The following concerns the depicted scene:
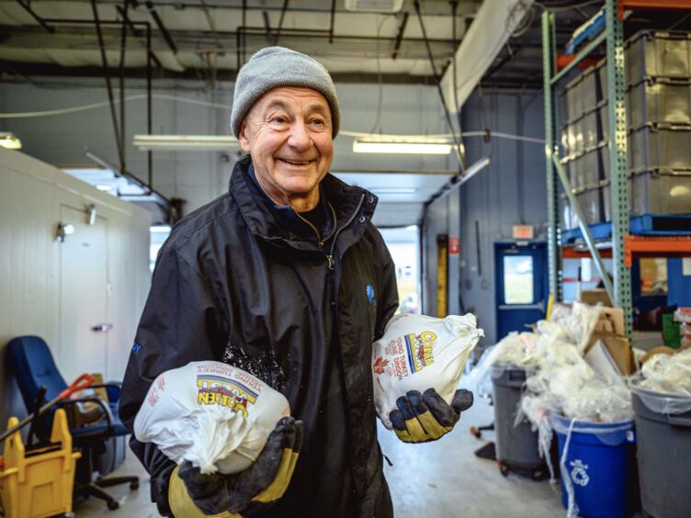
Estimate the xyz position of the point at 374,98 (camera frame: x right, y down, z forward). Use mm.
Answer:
(523, -2903, 8416)

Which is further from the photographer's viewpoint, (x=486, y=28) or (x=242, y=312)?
(x=486, y=28)

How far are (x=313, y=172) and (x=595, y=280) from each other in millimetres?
8735

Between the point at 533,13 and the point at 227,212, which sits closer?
the point at 227,212

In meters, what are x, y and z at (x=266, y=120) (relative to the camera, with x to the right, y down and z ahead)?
(-0.20, -0.34, 1.14)

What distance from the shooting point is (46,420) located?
3.10m

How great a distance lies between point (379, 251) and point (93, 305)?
13.8 ft

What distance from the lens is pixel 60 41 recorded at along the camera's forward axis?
6.79 m

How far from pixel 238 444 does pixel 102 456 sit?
11.7 feet

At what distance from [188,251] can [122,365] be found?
5161 mm

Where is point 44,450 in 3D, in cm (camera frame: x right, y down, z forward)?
(-178, 113, 274)

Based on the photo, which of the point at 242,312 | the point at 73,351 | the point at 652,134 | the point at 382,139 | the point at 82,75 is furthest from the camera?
the point at 82,75

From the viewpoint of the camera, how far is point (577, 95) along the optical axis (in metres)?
3.85

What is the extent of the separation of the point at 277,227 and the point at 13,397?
10.8 feet

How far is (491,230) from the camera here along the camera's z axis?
9144 mm

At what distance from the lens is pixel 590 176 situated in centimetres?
363

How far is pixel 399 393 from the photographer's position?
121 cm

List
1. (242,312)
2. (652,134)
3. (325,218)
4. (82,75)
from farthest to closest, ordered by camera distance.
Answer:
1. (82,75)
2. (652,134)
3. (325,218)
4. (242,312)

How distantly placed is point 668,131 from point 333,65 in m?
6.35

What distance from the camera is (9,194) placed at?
10.6 feet

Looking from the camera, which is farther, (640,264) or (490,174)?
(490,174)

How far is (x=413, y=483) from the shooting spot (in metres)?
3.39

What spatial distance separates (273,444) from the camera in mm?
828
